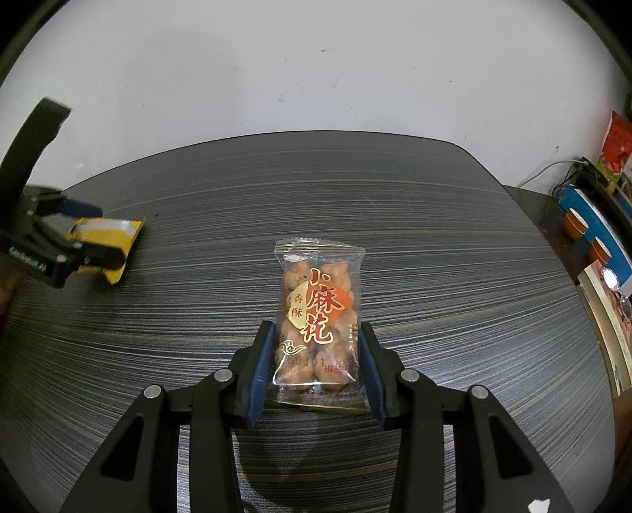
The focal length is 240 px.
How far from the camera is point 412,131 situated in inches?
12.52

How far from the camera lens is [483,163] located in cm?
35.4

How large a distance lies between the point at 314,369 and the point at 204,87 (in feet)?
1.164

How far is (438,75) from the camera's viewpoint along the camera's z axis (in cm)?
23.9

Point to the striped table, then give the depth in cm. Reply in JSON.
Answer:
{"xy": [435, 237], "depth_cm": 18.0}

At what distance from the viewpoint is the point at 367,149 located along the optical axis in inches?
10.95

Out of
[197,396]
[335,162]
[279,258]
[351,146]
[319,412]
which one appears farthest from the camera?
[351,146]

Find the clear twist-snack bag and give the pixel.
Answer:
(319, 316)

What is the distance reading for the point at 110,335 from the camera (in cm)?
11.9

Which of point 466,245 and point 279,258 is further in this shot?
point 466,245

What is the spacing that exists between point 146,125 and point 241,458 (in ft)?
1.372

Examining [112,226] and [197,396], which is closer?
[197,396]

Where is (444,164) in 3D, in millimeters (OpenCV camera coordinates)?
(169, -134, 270)

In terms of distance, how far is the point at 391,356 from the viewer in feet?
0.284

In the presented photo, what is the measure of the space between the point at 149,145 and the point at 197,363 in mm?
360

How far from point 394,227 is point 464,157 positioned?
24.4cm

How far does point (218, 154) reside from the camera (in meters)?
0.274

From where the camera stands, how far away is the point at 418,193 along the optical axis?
218 millimetres

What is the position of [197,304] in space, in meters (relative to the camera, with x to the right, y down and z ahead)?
(-0.073, 0.024, 0.139)
